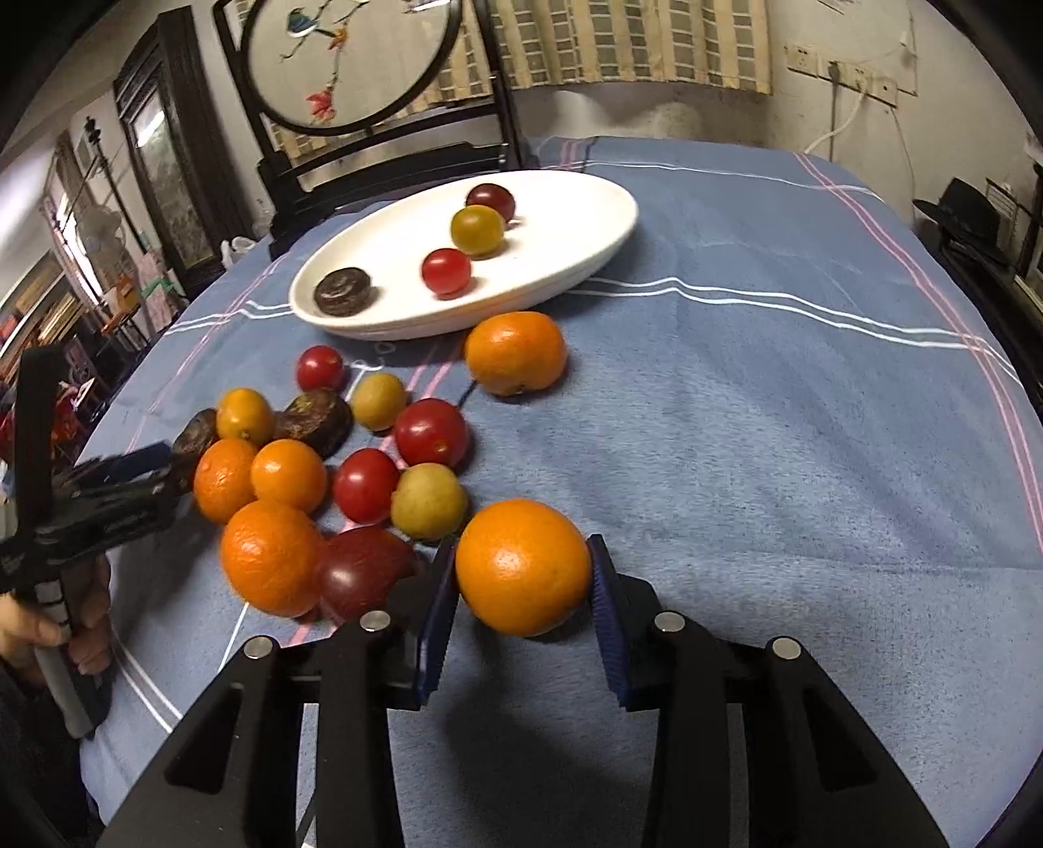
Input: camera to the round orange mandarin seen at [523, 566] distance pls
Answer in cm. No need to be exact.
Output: 9
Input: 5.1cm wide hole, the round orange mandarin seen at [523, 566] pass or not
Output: yes
